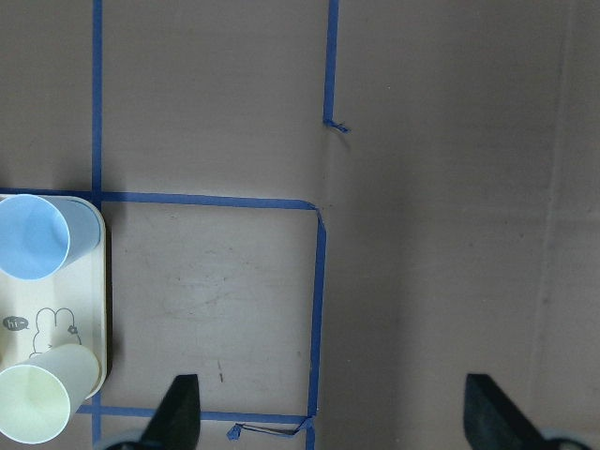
By how much should the gripper move forward to bring its tips level with the white plastic cup located at (44, 388)? I need it in cm.
Approximately 28.5 cm.

What side-to-side motion aligns the claw with the white plastic cup located at (44, 388)? I need it in cm.
Left: 28.6 cm.

Vertically, in the gripper's view, how far is the white plastic cup located at (44, 388) from the jaws' center line? I need it in cm.
Down: 14.5 cm.

